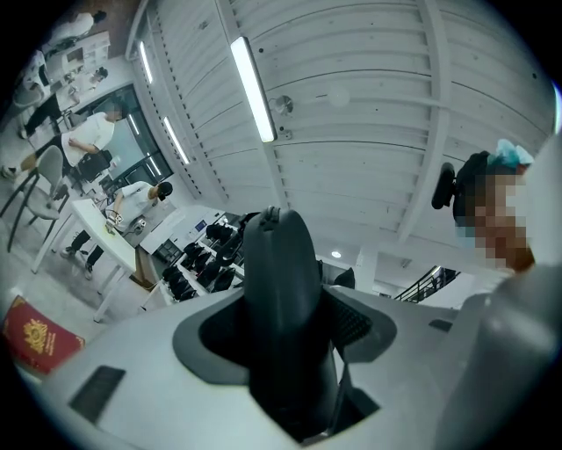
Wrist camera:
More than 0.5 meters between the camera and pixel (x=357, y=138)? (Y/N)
Y
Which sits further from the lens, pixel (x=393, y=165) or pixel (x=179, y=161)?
Pixel (x=179, y=161)
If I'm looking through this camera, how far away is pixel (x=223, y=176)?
2.88 meters
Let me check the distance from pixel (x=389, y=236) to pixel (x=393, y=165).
1.04 meters
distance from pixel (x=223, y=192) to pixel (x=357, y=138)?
3.27 meters
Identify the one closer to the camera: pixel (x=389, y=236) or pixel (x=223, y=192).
Pixel (x=389, y=236)
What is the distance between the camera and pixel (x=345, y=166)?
1.48 meters
